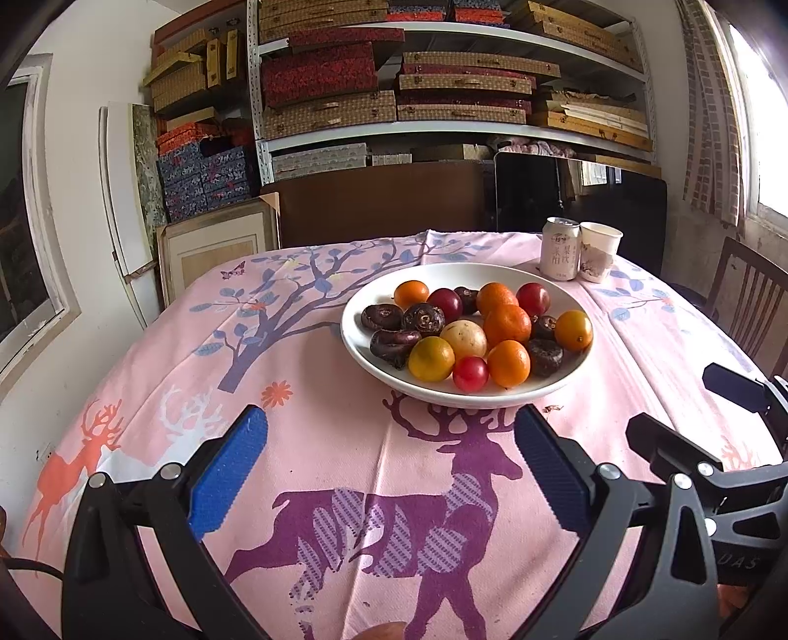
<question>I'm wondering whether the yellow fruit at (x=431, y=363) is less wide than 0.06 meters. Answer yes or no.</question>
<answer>yes</answer>
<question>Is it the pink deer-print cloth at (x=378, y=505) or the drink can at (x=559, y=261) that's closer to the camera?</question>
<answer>the pink deer-print cloth</answer>
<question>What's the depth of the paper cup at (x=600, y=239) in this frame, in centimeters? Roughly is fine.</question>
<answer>36 centimeters</answer>
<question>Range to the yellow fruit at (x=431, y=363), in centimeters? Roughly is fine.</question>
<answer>23 centimeters</answer>
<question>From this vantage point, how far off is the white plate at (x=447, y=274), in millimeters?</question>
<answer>395 millimeters</answer>
